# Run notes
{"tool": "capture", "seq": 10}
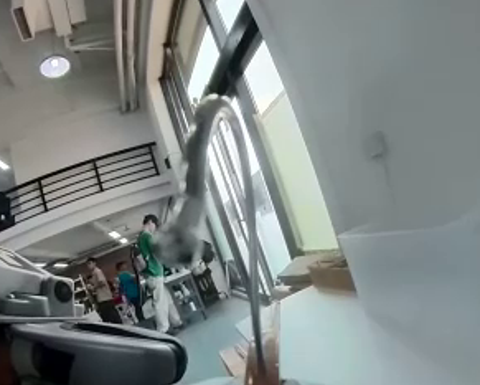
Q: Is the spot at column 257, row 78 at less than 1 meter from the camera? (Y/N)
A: N
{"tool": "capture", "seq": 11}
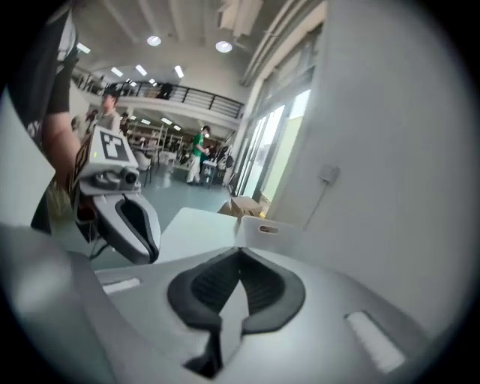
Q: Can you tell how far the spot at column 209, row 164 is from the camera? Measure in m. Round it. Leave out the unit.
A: 3.5
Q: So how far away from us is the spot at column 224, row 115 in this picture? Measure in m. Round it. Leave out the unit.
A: 4.4
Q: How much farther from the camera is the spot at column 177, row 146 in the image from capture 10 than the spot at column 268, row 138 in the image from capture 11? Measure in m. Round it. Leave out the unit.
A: 2.5
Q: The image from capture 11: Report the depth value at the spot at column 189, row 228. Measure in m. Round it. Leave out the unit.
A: 0.6
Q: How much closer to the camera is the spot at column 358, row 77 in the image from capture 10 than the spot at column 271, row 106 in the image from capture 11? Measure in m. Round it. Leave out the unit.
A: 1.2
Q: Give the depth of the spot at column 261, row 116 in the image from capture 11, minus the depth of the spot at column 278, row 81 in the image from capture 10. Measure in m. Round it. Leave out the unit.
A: 0.7
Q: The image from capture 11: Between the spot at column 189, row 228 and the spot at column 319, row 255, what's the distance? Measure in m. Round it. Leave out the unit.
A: 0.7
